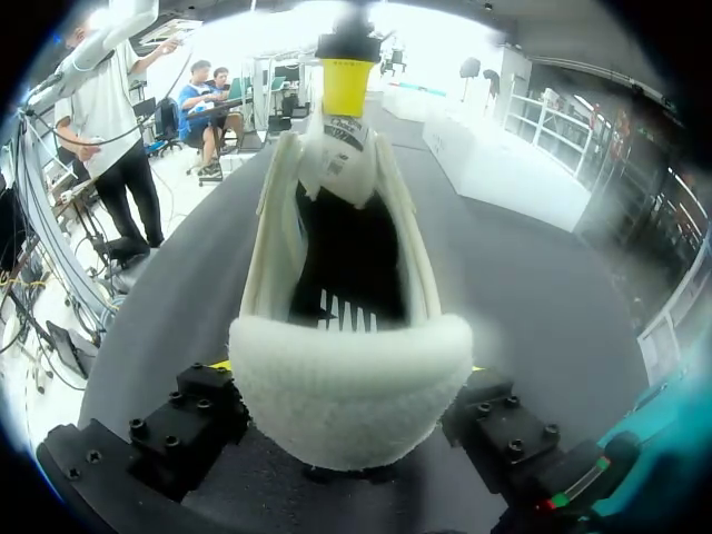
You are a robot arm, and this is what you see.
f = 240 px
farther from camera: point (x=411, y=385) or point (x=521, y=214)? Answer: Point (x=521, y=214).
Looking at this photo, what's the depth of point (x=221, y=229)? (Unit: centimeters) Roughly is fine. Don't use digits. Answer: Twenty-three centimetres.
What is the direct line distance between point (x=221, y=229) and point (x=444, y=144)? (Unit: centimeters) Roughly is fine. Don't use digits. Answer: Forty-two centimetres.
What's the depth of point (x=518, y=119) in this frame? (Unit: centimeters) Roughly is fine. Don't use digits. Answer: Two hundred ninety-seven centimetres.
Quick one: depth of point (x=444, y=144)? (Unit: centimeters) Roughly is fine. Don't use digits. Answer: Thirty-nine centimetres.
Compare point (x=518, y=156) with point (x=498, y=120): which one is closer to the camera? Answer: Point (x=518, y=156).
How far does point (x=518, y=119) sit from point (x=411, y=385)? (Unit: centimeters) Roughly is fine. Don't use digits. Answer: Five hundred twenty-nine centimetres.
